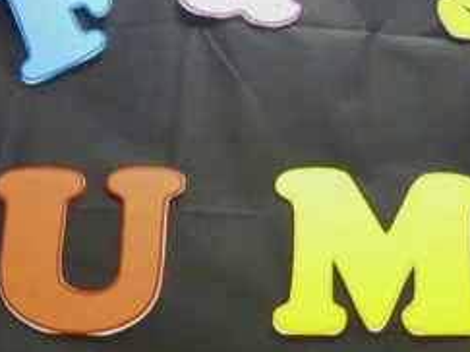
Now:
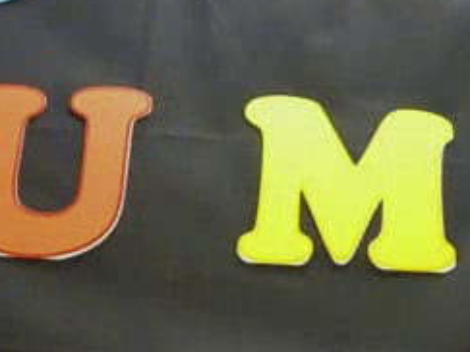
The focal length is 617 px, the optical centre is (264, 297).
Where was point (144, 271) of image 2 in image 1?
[184, 345]
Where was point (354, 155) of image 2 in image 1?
[385, 223]
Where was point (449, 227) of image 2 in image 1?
out of view
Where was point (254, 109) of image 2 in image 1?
[284, 182]
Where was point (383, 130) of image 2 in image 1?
[413, 195]
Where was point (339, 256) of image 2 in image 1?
[373, 324]
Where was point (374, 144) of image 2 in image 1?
[404, 210]
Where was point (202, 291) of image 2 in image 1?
out of view
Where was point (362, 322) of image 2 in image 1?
out of view
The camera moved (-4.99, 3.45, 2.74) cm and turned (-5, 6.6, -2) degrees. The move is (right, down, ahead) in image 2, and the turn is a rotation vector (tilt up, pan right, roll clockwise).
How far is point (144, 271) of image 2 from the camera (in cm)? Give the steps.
Match in image 1: (184, 345)
Lens distortion: too large to triangulate
Estimated depth ~ 84.0 cm
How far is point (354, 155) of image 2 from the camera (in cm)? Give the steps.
Match in image 1: (385, 223)
Lens distortion: too large to triangulate
Estimated depth ~ 90.7 cm
